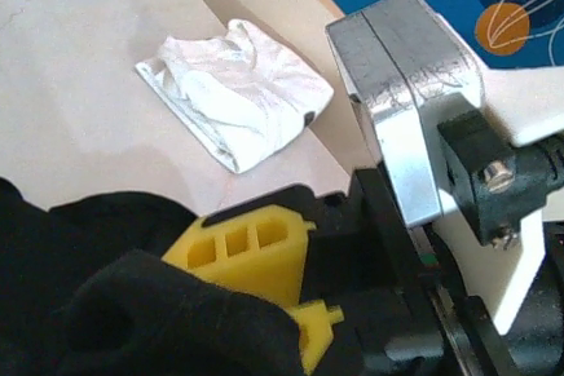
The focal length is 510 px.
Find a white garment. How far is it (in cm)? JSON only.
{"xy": [242, 92], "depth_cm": 56.1}
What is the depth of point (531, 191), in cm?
10.7
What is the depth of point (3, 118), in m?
0.440
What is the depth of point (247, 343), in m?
0.087
